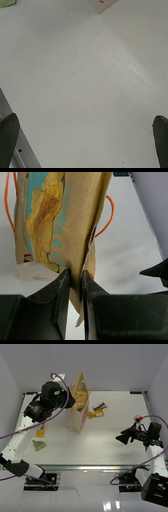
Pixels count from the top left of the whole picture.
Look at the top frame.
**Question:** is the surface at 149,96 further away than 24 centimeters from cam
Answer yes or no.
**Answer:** yes

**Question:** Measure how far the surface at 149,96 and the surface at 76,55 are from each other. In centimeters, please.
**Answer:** It comes to 15.7 centimeters.

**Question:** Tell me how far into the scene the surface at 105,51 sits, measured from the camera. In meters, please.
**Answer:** 0.379 meters from the camera.

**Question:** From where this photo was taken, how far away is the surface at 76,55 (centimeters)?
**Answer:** That's 41.0 centimeters.

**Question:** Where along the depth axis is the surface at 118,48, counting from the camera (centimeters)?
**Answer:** Roughly 36.7 centimeters.

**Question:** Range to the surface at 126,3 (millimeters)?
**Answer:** It's about 396 millimeters away.

